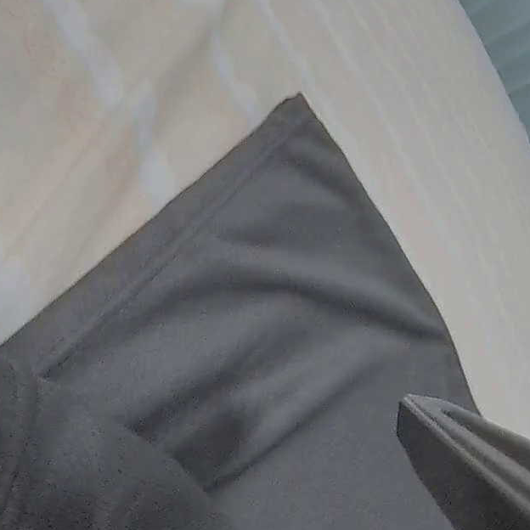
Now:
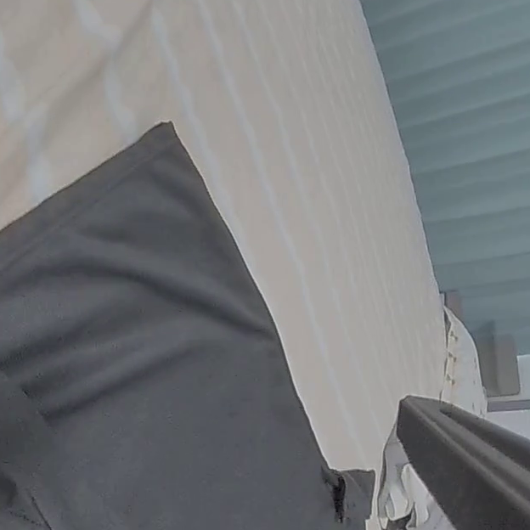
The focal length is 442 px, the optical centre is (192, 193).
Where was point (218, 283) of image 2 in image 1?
[383, 283]
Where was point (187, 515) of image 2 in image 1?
out of view
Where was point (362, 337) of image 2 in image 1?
[522, 325]
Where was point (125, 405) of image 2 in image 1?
[301, 454]
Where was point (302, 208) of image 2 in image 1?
[444, 185]
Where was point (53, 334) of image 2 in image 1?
[205, 376]
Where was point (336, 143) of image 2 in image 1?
[458, 112]
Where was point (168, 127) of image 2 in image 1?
[298, 100]
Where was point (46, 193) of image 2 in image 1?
[168, 193]
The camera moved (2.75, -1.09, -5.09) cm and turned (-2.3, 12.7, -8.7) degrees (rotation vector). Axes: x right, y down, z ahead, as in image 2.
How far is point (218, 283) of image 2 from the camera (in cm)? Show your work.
In image 1: (383, 283)
Lens distortion: too large to triangulate
Estimated depth ≈ 31.2 cm
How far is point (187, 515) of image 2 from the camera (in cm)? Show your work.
In image 1: out of view, so can't triangulate
Estimated depth ≈ 24.0 cm
